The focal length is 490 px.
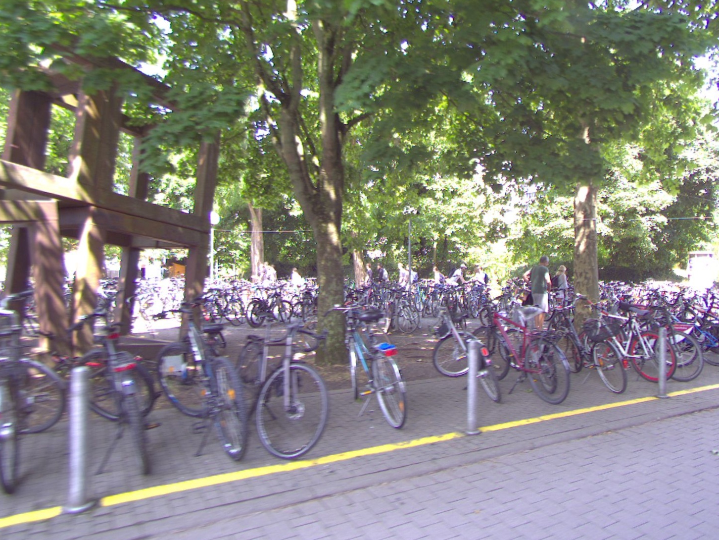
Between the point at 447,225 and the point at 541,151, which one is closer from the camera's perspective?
the point at 541,151

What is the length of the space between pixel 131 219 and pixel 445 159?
5.12 m

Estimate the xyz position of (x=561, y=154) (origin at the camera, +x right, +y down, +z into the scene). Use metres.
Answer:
(2.13, -1.16, 5.01)

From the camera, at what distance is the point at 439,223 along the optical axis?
1030 inches

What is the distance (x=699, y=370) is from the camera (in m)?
7.16

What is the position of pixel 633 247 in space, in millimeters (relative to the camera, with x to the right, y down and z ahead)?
(14522, -1138, 25088)

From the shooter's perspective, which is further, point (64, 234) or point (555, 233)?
point (555, 233)

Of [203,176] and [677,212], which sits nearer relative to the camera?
[203,176]

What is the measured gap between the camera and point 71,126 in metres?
7.13

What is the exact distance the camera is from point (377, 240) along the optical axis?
4073 centimetres

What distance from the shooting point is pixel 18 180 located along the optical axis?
646 centimetres

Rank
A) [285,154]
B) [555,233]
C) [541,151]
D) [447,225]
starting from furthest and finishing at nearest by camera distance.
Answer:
[555,233] > [447,225] > [285,154] > [541,151]

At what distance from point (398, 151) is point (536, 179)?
1737mm

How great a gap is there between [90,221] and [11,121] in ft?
8.04

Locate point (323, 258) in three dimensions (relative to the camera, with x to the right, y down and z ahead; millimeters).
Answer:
(-535, -170, 7400)

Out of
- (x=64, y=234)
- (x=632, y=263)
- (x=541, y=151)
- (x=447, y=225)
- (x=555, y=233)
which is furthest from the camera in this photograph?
(x=632, y=263)

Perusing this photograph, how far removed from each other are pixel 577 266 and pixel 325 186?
5.55 m

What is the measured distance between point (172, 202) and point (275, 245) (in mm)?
13980

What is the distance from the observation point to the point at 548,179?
16.1ft

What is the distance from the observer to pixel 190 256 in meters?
8.88

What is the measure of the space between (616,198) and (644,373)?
16983 mm

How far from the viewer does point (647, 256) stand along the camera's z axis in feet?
89.5

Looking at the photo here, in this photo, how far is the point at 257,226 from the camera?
2846 centimetres
